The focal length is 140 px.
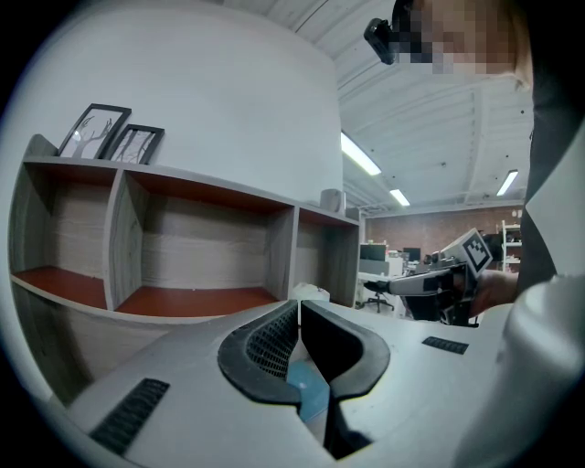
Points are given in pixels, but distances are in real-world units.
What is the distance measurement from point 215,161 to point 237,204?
0.460ft

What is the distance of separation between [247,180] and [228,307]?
307 millimetres

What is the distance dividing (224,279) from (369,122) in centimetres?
233.5

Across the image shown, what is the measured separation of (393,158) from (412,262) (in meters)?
3.078

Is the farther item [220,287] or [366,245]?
[366,245]

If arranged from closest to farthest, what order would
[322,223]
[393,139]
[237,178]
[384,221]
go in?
[237,178] → [322,223] → [393,139] → [384,221]

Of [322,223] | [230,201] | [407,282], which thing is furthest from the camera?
[322,223]

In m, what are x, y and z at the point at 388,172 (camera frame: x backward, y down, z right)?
(-2.493, -1.321, 2.002)

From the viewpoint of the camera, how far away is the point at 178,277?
0.813ft

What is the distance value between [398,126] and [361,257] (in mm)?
2229

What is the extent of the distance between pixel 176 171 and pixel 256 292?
296 millimetres

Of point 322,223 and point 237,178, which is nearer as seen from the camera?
point 237,178

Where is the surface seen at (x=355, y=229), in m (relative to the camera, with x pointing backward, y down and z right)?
(-0.432, -0.013, 0.196)

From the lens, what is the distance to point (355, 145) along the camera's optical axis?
1465 mm

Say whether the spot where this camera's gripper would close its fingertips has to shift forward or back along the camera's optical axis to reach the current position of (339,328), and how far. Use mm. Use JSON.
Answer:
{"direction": "back", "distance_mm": 45}

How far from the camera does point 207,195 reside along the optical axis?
235mm

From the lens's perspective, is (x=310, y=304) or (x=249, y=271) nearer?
(x=310, y=304)

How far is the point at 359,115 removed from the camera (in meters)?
1.390

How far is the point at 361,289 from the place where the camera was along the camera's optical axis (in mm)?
2664

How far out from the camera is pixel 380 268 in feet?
6.790

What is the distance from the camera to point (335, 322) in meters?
0.071

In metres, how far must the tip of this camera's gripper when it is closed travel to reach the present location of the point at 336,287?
0.403

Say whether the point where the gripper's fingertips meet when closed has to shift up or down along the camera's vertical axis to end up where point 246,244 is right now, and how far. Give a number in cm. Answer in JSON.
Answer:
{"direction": "up", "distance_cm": 2.6}

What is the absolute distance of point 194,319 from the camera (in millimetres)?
162

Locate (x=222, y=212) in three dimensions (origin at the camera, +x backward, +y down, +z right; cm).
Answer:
(-31.2, -5.2, -17.7)

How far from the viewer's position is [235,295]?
276mm

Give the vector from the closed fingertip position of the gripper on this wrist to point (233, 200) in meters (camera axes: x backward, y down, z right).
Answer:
(-0.155, -0.121, -0.134)
